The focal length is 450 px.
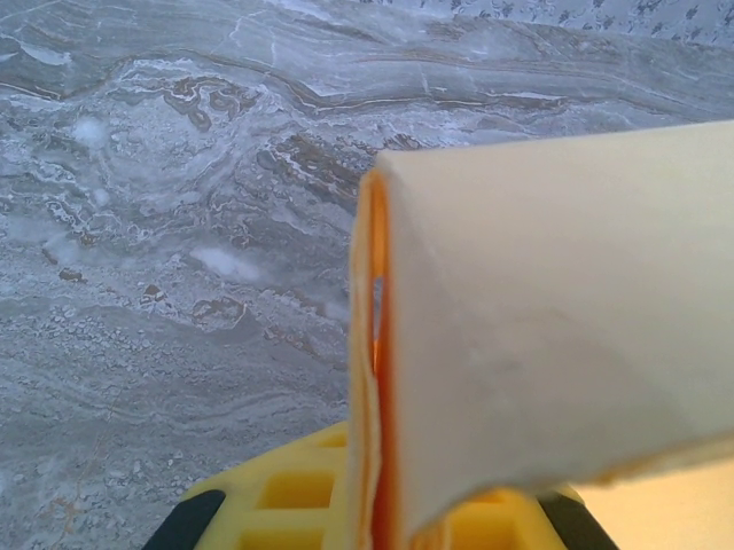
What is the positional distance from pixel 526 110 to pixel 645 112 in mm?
114

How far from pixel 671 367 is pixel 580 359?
1.3 centimetres

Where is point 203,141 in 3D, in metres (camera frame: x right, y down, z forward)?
(-0.094, -0.074, 0.248)

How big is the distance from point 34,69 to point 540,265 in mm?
305

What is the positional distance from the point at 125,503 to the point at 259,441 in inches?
1.88

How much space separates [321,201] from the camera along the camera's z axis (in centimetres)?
24.2

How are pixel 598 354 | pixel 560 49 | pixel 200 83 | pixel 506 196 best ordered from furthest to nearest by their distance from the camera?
pixel 560 49
pixel 200 83
pixel 506 196
pixel 598 354

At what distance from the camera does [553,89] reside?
0.352 m

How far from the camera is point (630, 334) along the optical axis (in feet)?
0.215

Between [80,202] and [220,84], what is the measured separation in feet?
0.377

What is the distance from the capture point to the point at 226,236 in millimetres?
218

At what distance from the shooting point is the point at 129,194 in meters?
0.220

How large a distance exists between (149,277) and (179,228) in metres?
0.030

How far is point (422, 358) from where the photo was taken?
68mm

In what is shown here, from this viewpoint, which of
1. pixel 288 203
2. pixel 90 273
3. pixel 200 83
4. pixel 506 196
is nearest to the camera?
pixel 506 196

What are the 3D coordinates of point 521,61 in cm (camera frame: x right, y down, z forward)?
(12.2, -17.6, 36.6)

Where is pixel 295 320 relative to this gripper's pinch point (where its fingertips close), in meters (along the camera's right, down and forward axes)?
(-0.036, -0.015, 0.108)

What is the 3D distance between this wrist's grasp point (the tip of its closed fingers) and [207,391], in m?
0.108

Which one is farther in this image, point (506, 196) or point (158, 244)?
point (158, 244)

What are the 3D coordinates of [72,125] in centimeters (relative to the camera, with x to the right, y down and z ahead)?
(-15.9, -8.0, 23.6)

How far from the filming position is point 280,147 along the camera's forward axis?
0.257 metres

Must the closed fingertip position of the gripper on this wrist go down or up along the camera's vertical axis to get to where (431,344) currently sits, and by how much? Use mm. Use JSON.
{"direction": "up", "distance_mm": 25}

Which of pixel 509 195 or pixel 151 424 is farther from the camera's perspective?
pixel 151 424

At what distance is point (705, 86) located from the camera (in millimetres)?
409

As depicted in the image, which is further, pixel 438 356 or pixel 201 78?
pixel 201 78

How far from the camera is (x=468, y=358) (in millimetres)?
62

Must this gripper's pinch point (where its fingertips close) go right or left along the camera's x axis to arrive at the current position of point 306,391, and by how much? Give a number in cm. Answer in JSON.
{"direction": "left", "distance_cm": 2.8}
